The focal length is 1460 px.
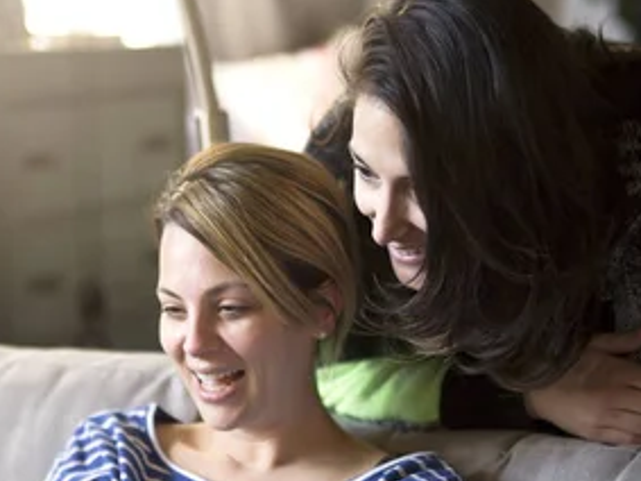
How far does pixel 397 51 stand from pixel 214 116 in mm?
530

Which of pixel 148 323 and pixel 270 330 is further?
pixel 148 323

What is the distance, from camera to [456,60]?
1.14m

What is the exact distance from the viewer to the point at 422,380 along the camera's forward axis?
4.49ft

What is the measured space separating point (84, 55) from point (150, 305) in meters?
0.47

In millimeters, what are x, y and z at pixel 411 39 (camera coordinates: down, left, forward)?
(-156, -70, 1157)

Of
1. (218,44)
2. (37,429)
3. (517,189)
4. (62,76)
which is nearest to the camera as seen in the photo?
(517,189)

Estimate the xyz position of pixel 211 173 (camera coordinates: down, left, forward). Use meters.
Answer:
(-0.06, 0.09, 1.25)

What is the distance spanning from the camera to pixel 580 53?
1.27 metres

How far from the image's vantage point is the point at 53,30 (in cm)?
261

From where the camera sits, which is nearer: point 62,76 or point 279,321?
point 279,321

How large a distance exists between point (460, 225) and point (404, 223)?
5 cm

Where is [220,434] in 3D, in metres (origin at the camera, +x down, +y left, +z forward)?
(0.17, 0.09, 1.31)

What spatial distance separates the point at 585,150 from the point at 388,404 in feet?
1.10

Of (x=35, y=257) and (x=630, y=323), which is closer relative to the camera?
(x=630, y=323)

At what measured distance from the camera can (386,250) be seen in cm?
132

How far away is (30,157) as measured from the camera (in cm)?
257

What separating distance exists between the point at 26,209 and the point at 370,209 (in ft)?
4.94

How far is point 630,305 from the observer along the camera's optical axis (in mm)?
1277

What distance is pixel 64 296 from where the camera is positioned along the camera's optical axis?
2.65m

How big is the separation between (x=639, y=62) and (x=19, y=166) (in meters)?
1.47

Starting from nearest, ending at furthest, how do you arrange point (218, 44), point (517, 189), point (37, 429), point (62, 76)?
1. point (517, 189)
2. point (37, 429)
3. point (62, 76)
4. point (218, 44)

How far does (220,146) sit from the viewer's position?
50.5 inches
